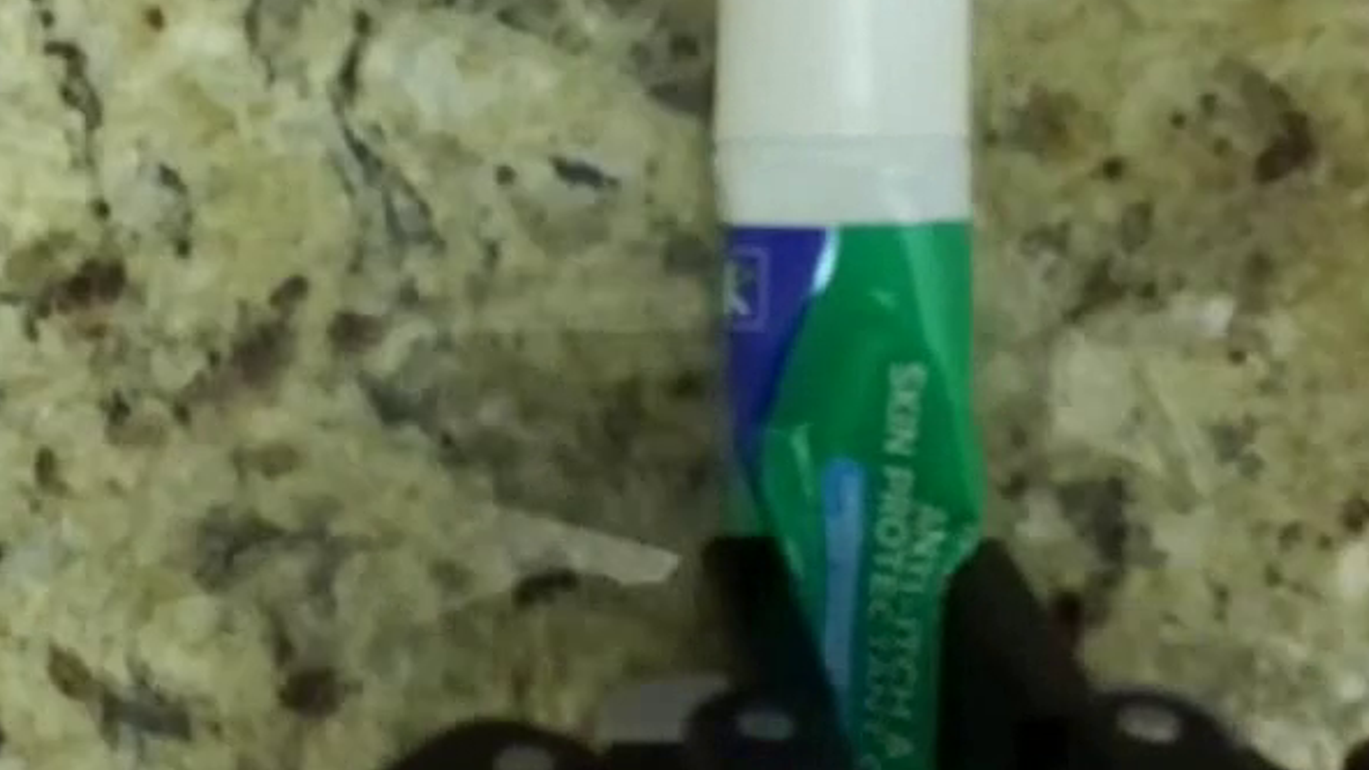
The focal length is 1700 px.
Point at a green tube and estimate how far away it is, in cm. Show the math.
Position in the image: (914, 375)
Edge pixels: (730, 444), (977, 438)
Size in the image = √((977 − 730)² + (444 − 438)²) = 247 px
True size ≈ 2.3 cm
Depth = focal length × true size / size in the image = 1700 × 2.3 / 247 = 15.8 cm
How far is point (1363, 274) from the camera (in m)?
0.18
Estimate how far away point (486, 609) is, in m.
0.18
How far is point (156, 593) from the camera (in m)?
0.19
